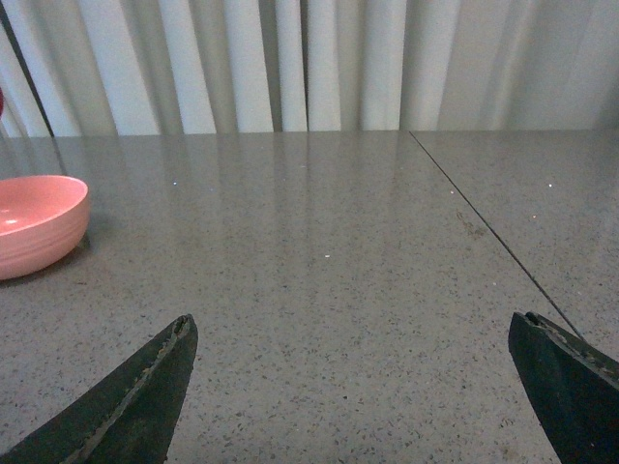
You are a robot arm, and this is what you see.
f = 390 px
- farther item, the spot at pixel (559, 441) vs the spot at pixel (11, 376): the spot at pixel (11, 376)
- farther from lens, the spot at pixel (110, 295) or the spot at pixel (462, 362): the spot at pixel (110, 295)
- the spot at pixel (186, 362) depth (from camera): 9 cm
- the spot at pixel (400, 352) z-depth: 25 cm
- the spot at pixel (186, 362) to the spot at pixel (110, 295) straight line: 25 cm
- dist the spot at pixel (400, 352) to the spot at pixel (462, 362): 4 cm
